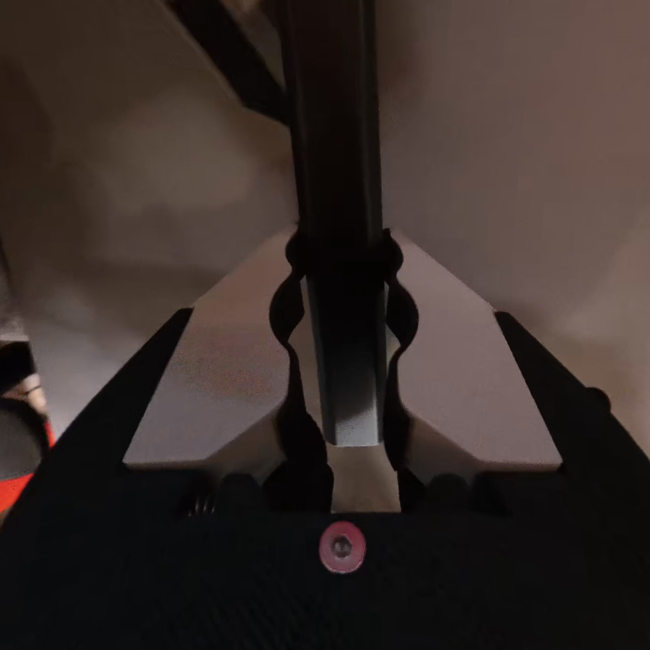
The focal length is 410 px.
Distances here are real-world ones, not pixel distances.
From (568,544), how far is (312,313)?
0.293ft

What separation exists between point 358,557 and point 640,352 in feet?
0.56

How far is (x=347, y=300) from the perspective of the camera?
4.93 inches

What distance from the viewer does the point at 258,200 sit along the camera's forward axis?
0.19 metres

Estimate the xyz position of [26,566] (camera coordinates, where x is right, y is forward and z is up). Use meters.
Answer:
(-0.038, 0.059, -0.030)

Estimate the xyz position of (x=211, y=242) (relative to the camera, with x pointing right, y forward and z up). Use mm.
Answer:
(-57, 204, 43)

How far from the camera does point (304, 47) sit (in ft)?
0.29

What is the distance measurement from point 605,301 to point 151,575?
17.7 cm

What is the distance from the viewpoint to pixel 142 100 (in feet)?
0.59

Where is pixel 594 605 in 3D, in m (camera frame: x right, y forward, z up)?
(0.030, 0.049, -0.031)

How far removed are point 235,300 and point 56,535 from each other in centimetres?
5.3

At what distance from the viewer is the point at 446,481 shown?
63mm

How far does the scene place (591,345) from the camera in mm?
171

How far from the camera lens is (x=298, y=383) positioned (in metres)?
0.08

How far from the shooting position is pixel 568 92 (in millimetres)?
131

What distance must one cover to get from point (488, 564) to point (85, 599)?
4.7cm

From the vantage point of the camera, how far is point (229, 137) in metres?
0.18
